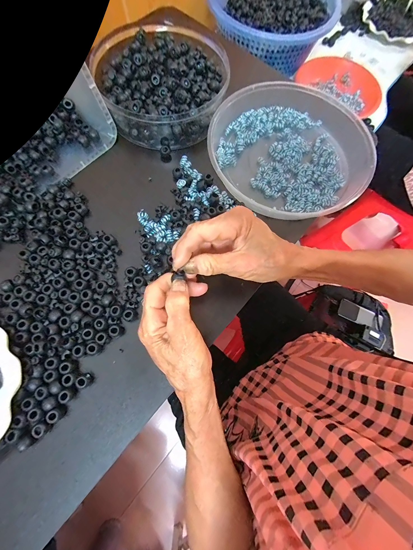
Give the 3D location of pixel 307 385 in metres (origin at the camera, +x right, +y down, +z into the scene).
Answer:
(0.137, 0.150, 0.302)

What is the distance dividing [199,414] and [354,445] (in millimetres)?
129

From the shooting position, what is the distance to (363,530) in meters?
0.137

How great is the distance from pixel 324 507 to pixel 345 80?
2.563 feet

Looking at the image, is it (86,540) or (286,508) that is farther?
(86,540)

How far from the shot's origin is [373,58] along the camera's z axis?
0.588 m

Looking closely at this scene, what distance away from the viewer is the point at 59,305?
264 millimetres

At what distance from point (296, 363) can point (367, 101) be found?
0.635m

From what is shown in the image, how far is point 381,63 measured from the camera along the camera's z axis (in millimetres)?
603

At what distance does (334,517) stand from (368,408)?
3.87 inches

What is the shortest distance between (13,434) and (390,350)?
81.7 cm

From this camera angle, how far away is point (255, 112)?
36.4 centimetres

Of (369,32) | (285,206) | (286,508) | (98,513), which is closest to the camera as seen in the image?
(286,508)

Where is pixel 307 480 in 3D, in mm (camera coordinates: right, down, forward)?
(83, 169, 183)

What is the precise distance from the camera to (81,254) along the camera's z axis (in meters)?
0.284

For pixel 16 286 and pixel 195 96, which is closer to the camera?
pixel 16 286

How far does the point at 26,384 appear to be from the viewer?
0.238m

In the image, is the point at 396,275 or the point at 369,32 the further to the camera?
the point at 369,32

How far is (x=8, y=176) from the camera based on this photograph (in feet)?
1.001

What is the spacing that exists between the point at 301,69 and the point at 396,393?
68.9 centimetres

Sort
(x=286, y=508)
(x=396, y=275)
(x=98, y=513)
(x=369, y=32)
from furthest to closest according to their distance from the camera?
(x=98, y=513) → (x=369, y=32) → (x=396, y=275) → (x=286, y=508)

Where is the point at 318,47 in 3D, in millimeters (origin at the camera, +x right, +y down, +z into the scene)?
(302, -615, 602)

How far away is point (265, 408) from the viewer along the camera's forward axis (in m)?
0.289
